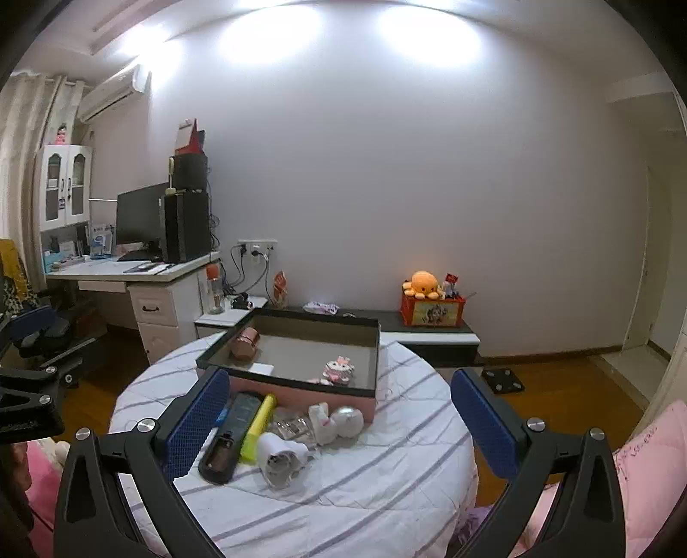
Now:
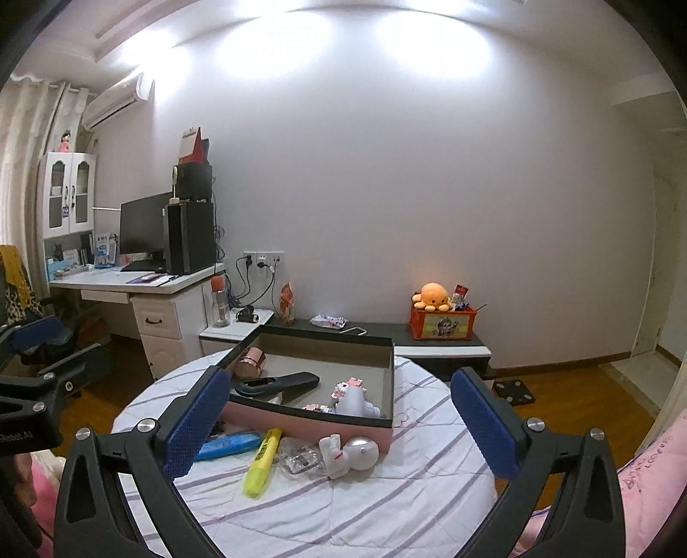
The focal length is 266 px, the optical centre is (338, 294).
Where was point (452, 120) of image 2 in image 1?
[445, 113]
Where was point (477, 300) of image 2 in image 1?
[466, 289]
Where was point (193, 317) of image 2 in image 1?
[189, 305]
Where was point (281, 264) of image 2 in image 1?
[275, 252]
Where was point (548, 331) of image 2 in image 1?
[538, 322]
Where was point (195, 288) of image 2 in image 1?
[190, 276]
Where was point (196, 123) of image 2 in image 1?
[192, 115]
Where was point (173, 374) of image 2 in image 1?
[169, 357]
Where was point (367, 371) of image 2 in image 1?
[355, 350]
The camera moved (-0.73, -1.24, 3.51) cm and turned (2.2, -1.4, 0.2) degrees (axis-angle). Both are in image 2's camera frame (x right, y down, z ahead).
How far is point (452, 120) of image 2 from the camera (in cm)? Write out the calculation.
In image 1: (445, 113)
Lens distortion: too large to triangulate
Depth by eye ≈ 114.9 cm
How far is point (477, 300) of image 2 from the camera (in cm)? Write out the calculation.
In image 1: (466, 289)
Lens distortion: too large to triangulate
Depth by eye ≈ 142.3 cm
